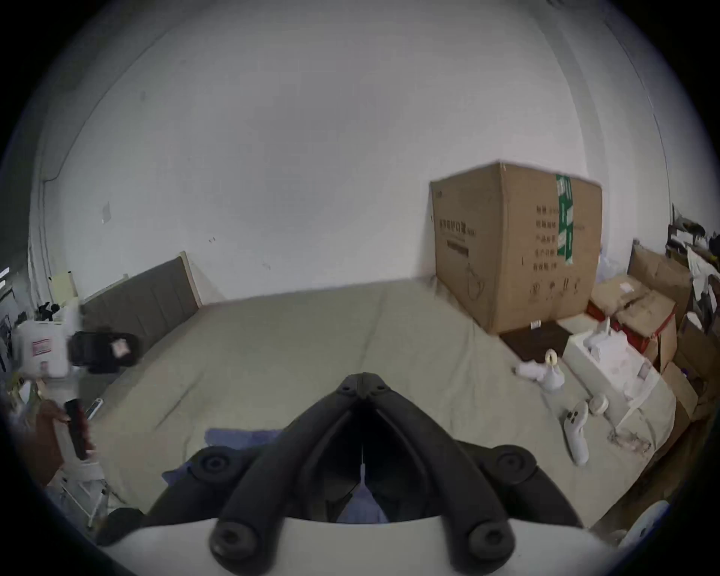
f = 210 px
The distance between the lens and pixel (360,200) is 1.001 m.
Measured from the camera, pixel (432,134) is 0.856 m away.
For pixel (373,288) versus pixel (522,193), the deeper object is pixel (373,288).
The vector from pixel (522,193) to pixel (362,282) has a length of 0.873 m.
Between pixel (389,426) and pixel (182,249), the object deeper in the scene is pixel (182,249).
A straight line from pixel (182,249) to pixel (360,200) would be 1.189 m long.
